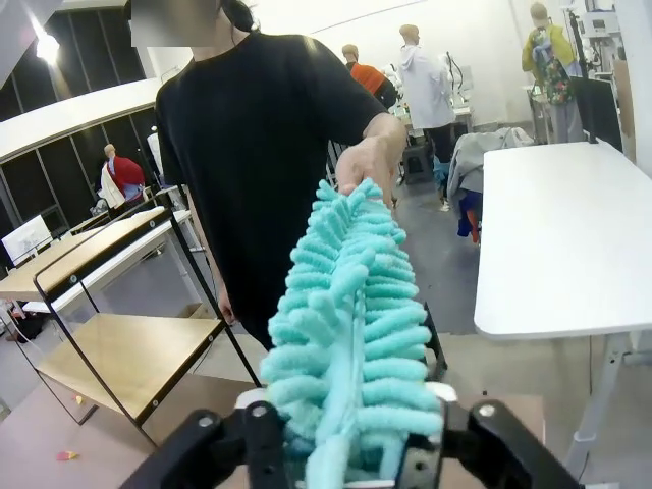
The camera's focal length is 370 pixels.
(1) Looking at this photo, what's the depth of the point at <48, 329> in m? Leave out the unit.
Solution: 3.70
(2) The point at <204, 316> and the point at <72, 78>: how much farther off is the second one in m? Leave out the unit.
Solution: 2.41
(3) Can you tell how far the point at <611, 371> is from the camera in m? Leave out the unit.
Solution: 0.55
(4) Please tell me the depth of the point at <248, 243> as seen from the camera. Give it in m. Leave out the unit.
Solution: 0.76
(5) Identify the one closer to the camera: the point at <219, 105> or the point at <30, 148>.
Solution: point at <219, 105>
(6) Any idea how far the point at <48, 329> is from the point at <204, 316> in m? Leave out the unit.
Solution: 2.99
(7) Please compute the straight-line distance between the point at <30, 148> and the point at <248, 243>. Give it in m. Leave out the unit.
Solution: 6.54
